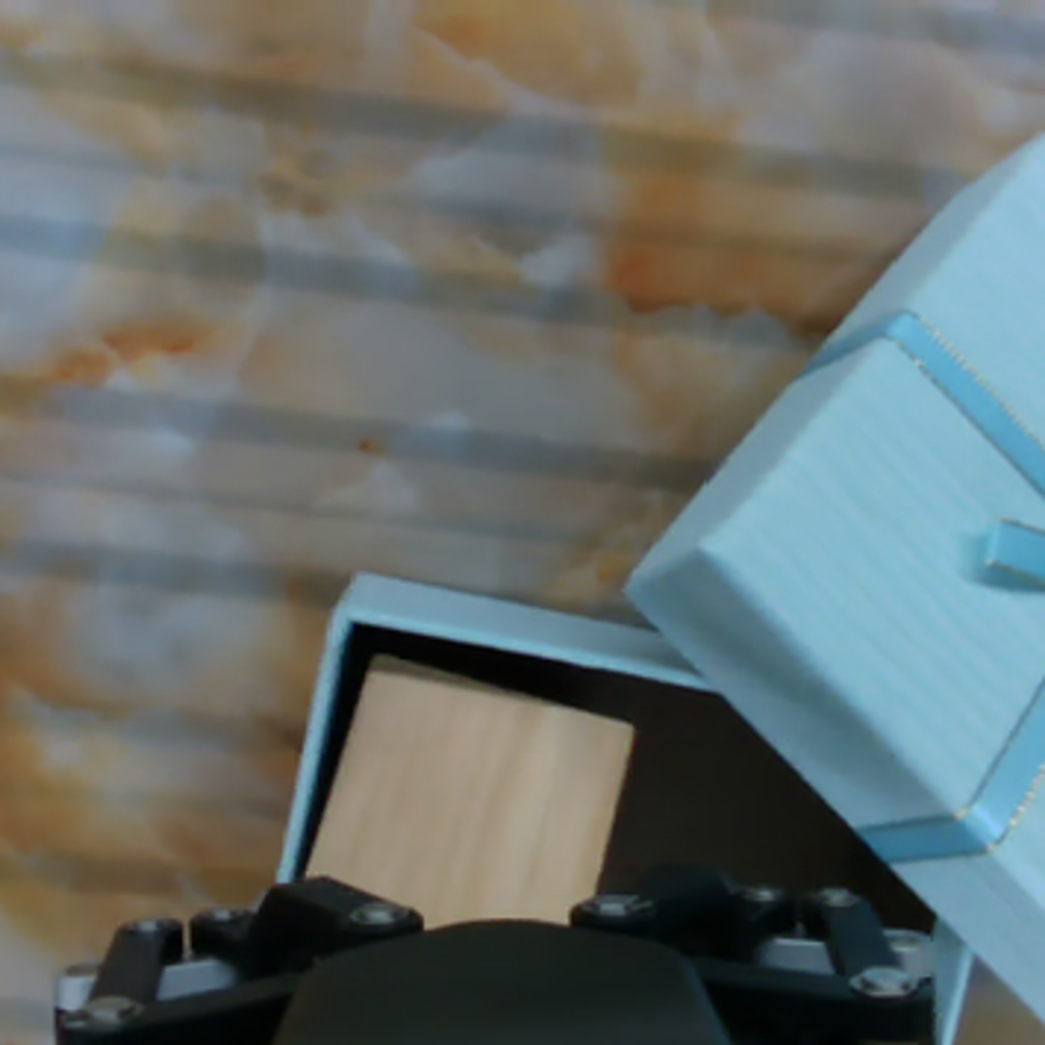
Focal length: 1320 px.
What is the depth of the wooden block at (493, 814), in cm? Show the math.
Actual span ≈ 5.8 cm
Endpoints: (339, 774), (603, 844)
Span in pixels = sqrt((603 - 339)^2 + (844 - 774)^2) = 273 px
Depth = focal length * actual span / span in pixels = 1320 * 5.8 / 273 = 28.0 cm
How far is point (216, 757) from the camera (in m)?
0.340
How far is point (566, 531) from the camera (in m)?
0.340
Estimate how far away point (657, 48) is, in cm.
33.1
